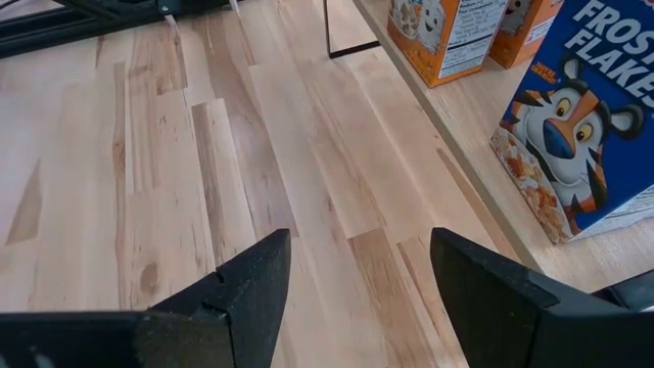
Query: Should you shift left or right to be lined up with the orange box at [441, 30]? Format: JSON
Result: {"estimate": "right"}
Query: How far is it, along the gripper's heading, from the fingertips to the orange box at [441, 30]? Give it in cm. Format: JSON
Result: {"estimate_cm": 12.3}
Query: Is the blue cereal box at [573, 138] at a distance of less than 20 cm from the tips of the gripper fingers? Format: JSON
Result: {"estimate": true}
